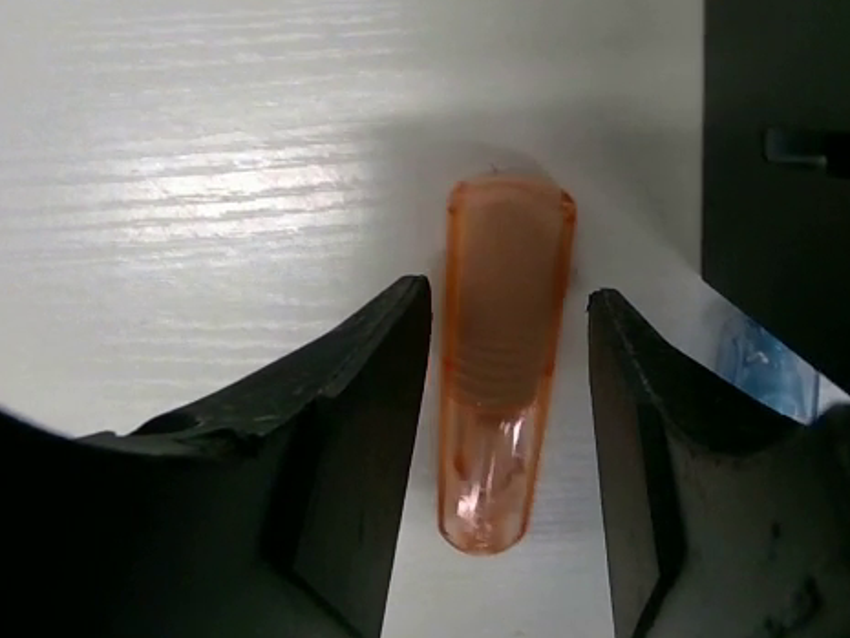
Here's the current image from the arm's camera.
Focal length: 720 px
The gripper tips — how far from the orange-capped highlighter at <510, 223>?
It measures 0.015 m.
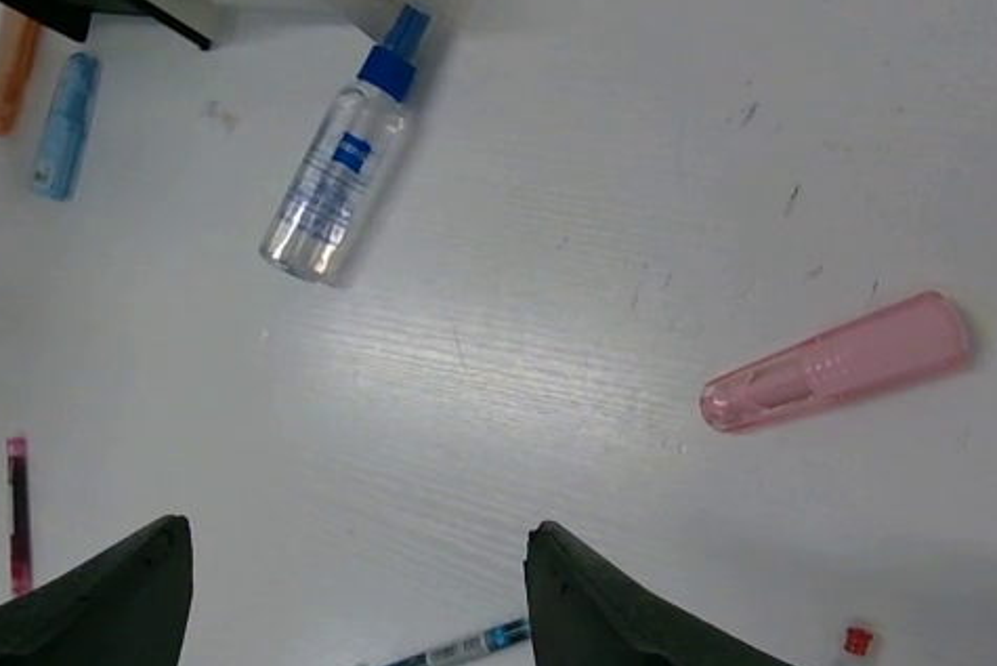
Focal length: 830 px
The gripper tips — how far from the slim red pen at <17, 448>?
It measures 0.419 m.
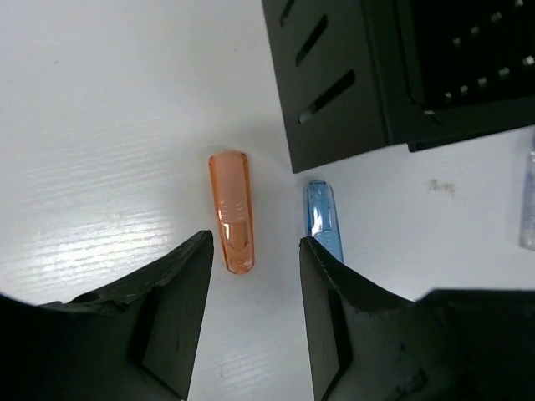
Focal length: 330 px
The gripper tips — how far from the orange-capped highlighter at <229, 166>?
It measures 0.090 m.
